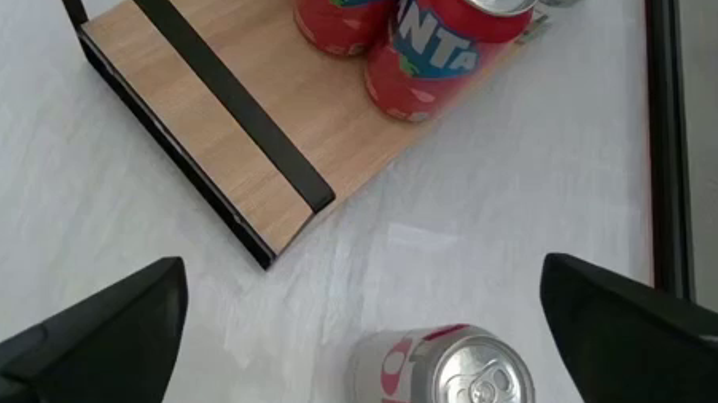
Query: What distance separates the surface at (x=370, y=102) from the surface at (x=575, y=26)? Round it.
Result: Around 26 cm.
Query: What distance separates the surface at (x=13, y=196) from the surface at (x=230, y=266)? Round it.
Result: Around 15 cm.
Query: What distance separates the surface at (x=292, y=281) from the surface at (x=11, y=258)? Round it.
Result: Around 18 cm.
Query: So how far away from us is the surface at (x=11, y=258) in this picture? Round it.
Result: Around 31 cm.
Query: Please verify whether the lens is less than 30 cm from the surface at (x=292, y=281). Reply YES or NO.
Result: NO.
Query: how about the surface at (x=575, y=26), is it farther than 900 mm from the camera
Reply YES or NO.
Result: NO.
